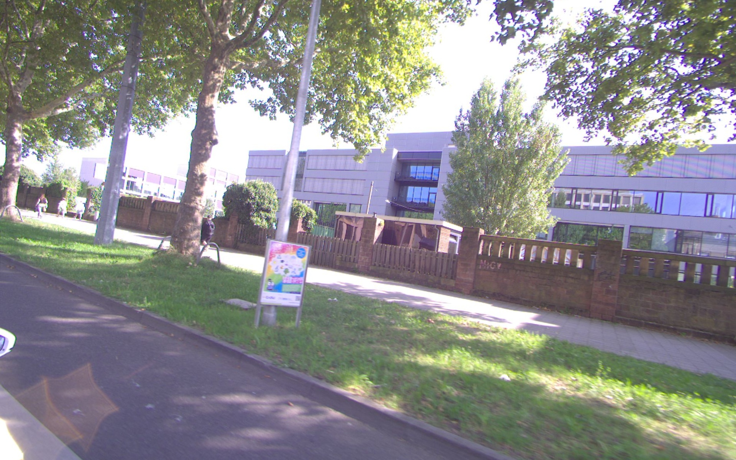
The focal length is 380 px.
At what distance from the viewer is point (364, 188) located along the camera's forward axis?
59.0 metres

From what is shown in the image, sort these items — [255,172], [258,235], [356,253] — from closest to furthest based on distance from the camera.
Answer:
[356,253] → [258,235] → [255,172]

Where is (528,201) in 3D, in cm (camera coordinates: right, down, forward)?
(1028, -243, 2447)

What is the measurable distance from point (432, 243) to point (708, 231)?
36.9 meters

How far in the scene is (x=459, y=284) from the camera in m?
15.0

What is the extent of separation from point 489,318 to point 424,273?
21.0ft

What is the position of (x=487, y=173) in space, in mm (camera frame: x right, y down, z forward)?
(7975, -4330, 25602)

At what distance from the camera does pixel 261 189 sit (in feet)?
72.4

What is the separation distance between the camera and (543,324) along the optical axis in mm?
9873

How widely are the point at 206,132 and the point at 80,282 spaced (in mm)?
5577

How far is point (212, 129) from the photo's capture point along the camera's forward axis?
10657mm

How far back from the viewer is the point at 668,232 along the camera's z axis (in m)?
39.4

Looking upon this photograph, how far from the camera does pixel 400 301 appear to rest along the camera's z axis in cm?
1049

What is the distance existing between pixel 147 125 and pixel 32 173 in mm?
27905

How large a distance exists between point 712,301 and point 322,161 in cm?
5732

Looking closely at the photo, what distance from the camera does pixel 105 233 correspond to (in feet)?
43.3

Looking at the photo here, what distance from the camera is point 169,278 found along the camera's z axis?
8266mm

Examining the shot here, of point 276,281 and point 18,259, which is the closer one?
point 276,281

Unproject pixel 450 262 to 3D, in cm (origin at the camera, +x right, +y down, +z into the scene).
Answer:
(326, 85, 1534)

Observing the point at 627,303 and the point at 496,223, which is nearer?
the point at 627,303

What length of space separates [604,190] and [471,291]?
124 feet

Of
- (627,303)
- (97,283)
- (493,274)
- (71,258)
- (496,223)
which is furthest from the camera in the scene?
(496,223)

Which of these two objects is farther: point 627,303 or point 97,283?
point 627,303
